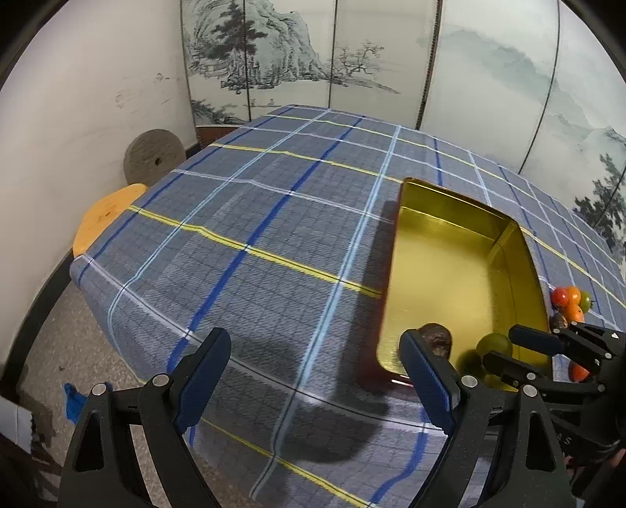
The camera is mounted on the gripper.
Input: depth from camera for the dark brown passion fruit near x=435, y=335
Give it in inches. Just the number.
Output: 6.2
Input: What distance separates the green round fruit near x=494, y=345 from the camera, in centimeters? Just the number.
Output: 14.7
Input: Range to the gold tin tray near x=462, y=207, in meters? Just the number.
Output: 0.260
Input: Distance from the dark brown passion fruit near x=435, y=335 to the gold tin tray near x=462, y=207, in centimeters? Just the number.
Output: 19.2
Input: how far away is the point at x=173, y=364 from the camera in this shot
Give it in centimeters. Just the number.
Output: 16.1
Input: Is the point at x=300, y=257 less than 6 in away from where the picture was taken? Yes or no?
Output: no
